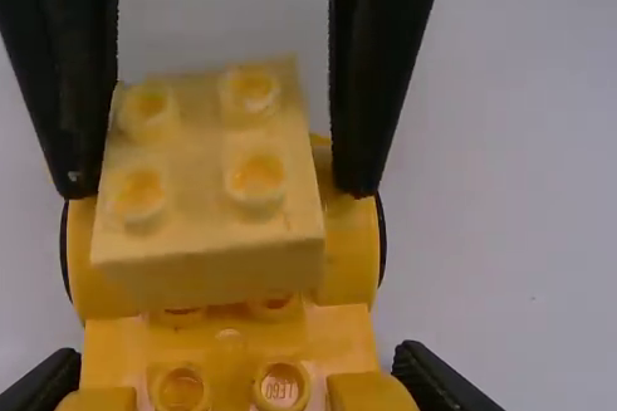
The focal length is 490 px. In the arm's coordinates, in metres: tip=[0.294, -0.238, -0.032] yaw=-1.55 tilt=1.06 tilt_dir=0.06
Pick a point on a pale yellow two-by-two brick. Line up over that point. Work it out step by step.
Pale yellow two-by-two brick: pixel (206, 185)
Where the gripper would land: (238, 373)
Offset right in the image: about -0.002 m
Offset up in the image: about 0.016 m
Image right, in the arm's axes = (cos(yaw), sin(yaw)) = (cos(-1.55), sin(-1.55)) = (0.021, -1.000)
Image up, in the arm's axes = (-sin(yaw), cos(yaw)) = (1.000, 0.021)
Move = offset right * image right + offset up * image up = -0.002 * (0.021, -1.000) + 0.016 * (1.000, 0.021) = (0.016, 0.002) m
Target = tip + move = (0.294, -0.238) + (0.016, 0.002) = (0.310, -0.236) m
Length of the move = sqrt(0.016^2 + 0.002^2) = 0.016 m
Lined up before the move (within 0.02 m)? 0.016 < 0.02, so yes
